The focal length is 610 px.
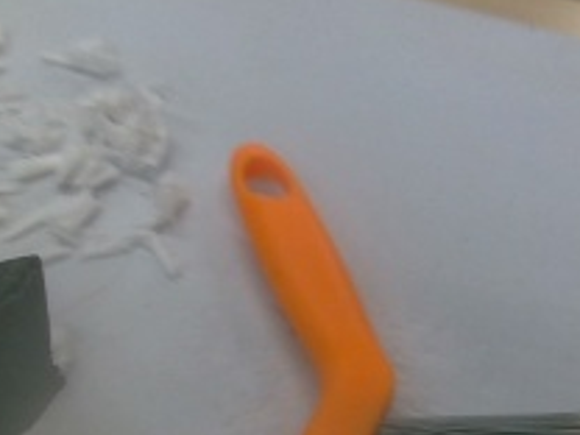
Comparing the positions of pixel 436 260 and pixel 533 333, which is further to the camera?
pixel 436 260

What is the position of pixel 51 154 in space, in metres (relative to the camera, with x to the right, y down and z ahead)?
(-0.094, -0.025, 0.237)

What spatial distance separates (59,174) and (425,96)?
0.162 metres

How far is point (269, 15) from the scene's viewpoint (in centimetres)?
33.0

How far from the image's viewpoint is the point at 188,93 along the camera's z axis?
274 mm

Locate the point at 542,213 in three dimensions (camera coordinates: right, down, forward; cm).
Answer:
(9.3, -0.1, 22.6)

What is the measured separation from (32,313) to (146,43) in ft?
0.805

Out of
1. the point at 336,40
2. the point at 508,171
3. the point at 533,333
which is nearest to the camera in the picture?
the point at 533,333

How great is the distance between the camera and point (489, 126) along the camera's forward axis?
264 mm

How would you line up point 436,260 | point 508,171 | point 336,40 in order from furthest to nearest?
point 336,40 → point 508,171 → point 436,260

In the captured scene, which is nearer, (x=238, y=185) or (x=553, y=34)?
(x=238, y=185)

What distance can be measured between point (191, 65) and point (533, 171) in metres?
0.161

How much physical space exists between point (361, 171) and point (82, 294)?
11.4cm

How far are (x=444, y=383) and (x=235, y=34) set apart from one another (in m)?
0.211

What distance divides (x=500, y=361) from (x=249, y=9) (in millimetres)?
234

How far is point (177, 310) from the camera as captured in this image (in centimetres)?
18.7

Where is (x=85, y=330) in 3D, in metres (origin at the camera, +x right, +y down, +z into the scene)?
(-0.062, 0.034, 0.180)

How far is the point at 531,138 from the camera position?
0.852ft

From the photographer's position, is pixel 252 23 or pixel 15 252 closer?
pixel 15 252

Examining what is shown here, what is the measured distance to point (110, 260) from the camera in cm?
20.1

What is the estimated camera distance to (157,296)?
191 millimetres

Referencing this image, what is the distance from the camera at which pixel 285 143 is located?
0.820 ft

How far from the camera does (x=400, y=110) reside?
0.271m
